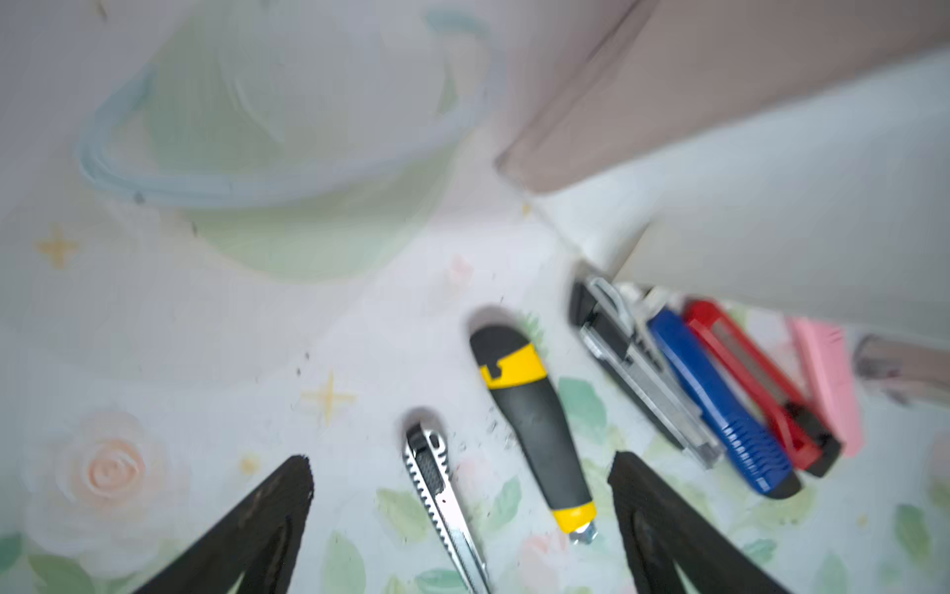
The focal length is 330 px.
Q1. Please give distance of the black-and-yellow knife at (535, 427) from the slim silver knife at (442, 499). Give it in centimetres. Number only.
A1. 7.6

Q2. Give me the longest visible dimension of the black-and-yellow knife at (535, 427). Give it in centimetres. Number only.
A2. 15.4

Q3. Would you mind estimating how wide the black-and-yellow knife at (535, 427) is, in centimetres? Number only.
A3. 3.4

